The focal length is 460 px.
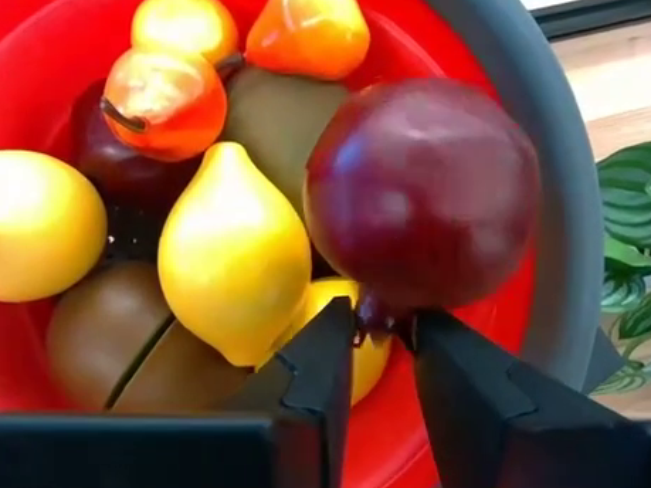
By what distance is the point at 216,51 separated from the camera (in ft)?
0.444

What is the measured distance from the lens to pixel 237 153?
0.132 m

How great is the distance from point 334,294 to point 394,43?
79 mm

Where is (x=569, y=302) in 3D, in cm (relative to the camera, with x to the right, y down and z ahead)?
(5.8, 1.4, 10.7)

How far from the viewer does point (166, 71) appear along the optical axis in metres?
0.118

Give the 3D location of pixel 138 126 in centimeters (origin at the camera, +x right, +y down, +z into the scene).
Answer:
(-4.6, -2.9, 11.4)

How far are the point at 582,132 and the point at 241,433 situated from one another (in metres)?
0.110

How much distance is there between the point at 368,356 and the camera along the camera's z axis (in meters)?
0.146

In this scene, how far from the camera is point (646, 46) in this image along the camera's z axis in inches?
13.50

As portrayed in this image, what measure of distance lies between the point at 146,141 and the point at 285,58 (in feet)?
0.148

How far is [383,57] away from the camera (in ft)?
0.462

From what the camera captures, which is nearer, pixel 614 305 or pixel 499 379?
pixel 499 379

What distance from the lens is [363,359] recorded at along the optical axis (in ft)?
0.477

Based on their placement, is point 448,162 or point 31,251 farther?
point 31,251

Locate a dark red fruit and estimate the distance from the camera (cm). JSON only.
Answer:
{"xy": [420, 193], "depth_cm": 7.5}

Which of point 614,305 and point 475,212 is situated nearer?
point 475,212

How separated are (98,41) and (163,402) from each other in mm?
113

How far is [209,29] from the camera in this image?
0.442 ft
